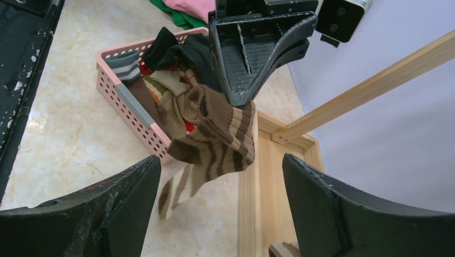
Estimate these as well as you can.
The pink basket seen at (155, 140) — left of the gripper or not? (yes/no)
Yes.
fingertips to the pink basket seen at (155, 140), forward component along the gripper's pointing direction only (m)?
0.153 m.
